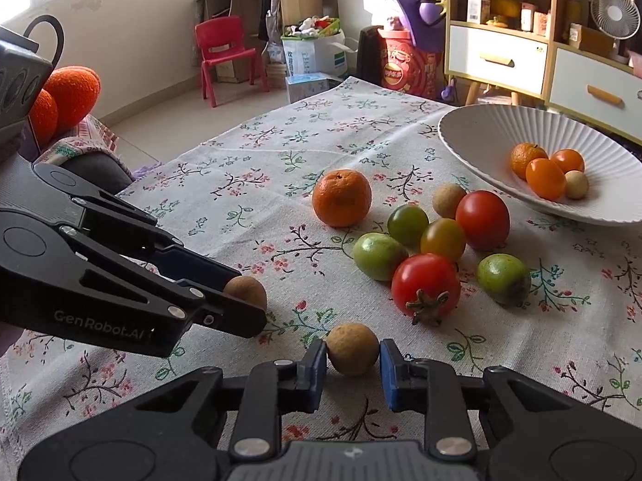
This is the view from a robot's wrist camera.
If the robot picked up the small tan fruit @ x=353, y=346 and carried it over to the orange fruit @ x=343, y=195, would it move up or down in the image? Up
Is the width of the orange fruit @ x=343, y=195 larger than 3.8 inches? No
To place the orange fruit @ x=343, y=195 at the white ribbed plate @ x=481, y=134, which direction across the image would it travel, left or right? Right
